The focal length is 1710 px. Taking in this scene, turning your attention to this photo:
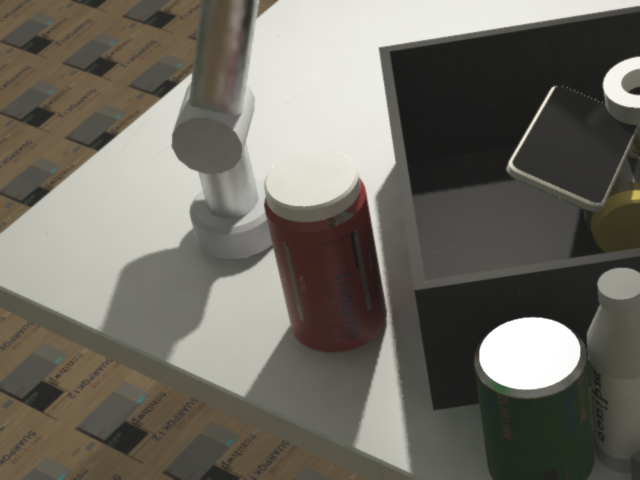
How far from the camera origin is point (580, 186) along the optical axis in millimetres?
1256

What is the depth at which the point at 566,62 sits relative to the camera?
4.647ft

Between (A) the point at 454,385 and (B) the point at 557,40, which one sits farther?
(B) the point at 557,40

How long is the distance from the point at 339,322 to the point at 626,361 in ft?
0.84

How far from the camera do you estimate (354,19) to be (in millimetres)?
1662

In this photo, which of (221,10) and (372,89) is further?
(372,89)

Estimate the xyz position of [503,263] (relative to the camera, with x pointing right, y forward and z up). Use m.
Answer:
(0.145, 1.359, -0.019)

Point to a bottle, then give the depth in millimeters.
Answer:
[616,369], 1117 millimeters

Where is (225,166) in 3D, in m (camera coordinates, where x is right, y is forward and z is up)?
(-0.075, 1.355, 0.058)

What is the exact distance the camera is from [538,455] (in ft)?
3.74

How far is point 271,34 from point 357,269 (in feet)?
1.52

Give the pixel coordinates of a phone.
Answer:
(573, 149)

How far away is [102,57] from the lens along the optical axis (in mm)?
2889

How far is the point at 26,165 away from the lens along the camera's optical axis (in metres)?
2.69

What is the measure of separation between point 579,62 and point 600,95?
40mm

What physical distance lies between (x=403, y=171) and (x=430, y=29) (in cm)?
38.4

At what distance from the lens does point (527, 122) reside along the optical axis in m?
1.45

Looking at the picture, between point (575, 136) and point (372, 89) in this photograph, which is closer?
point (575, 136)

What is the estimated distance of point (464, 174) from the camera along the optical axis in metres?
1.45
